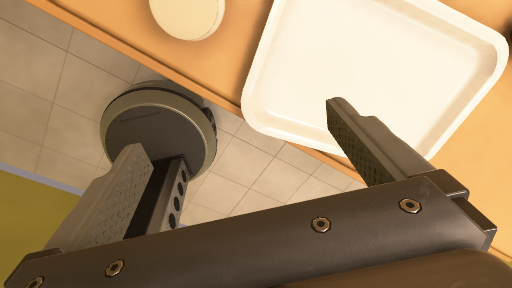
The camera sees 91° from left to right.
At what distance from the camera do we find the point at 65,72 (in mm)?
1225

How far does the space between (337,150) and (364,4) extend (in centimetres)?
22.5

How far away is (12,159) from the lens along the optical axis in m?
1.445

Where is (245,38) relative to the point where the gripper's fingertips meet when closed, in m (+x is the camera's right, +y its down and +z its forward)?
(-0.003, -0.147, 0.210)

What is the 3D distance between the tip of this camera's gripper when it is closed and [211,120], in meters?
1.198

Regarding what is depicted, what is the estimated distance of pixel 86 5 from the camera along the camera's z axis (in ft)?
1.068

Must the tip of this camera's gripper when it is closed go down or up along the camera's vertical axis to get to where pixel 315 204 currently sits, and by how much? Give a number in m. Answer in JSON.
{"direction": "down", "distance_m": 0.021}

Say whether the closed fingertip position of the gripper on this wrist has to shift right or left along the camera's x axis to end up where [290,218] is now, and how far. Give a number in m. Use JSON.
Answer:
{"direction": "right", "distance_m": 0.021}

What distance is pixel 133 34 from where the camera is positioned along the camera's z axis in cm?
34.7

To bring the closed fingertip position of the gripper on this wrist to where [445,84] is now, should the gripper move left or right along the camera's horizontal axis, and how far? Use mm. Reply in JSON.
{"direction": "right", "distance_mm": 329}

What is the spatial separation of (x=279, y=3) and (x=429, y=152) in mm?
376

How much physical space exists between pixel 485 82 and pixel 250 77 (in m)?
0.374

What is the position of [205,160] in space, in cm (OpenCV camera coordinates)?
(-25.2, 8.2, 125.4)

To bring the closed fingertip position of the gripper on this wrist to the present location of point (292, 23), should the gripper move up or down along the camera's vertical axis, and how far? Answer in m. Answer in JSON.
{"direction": "up", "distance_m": 0.163}

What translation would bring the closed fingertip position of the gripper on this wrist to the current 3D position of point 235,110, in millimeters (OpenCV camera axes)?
(-22, -51, 266)

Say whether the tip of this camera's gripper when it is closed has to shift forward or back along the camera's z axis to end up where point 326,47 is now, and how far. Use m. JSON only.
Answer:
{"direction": "forward", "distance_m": 0.220}

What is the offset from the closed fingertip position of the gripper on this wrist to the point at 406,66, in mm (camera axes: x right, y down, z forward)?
(250, -117, 245)

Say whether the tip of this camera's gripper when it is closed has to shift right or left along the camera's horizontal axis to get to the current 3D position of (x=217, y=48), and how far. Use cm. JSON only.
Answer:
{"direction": "left", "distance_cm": 4.4}

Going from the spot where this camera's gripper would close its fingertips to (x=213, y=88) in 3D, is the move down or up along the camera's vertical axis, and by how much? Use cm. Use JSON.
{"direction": "up", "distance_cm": 8.3}

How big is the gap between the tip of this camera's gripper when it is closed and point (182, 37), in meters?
0.186
